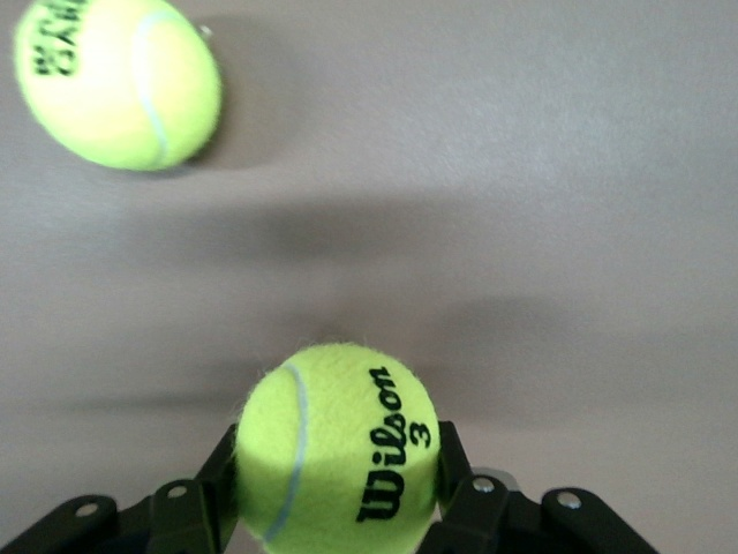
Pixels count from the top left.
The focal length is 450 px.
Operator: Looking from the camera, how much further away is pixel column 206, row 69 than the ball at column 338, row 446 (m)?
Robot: 0.059
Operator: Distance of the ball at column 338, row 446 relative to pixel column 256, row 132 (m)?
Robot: 0.151
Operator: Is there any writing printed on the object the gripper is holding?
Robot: Yes, in black letters.
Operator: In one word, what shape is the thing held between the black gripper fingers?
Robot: Round
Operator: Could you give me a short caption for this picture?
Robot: Gripper holding a Wilson tennis ball, another nearby
